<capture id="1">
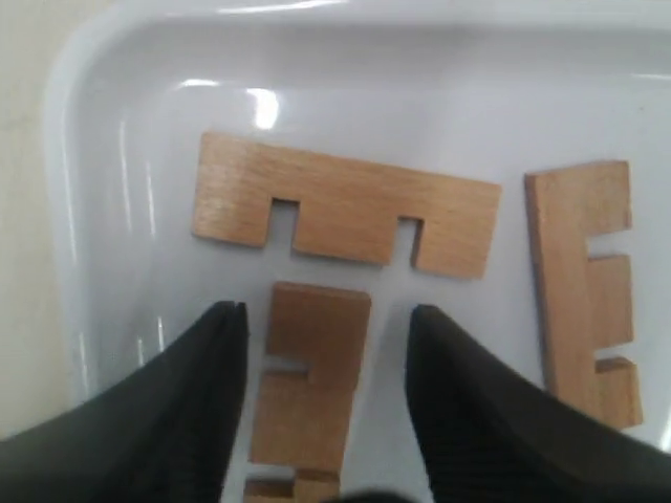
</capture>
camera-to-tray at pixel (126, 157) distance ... 12.4 cm
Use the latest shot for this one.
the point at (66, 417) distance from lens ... 6.9 cm
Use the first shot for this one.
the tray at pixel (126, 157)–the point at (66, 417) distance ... 7.1 cm
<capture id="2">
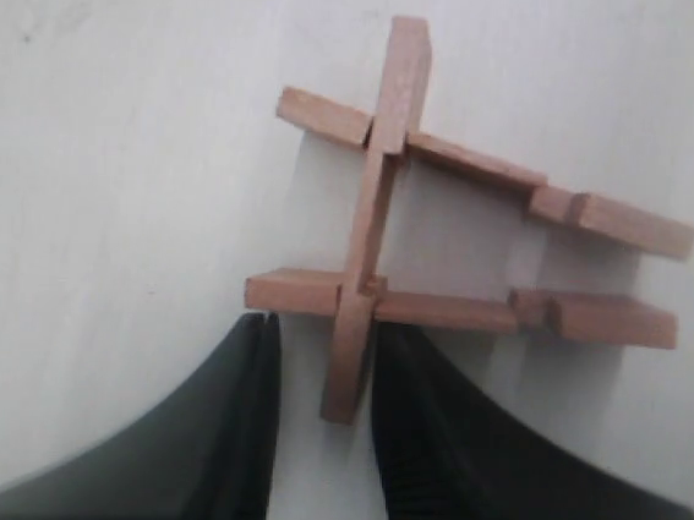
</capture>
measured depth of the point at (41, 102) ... 14.4 cm
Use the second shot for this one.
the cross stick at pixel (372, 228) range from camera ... 11.3 cm
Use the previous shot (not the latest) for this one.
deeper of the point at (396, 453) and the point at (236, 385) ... The point at (396, 453)
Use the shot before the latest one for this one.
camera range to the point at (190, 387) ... 8.4 cm
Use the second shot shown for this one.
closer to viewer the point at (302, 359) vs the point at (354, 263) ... The point at (354, 263)
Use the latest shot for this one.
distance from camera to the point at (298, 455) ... 13.8 cm
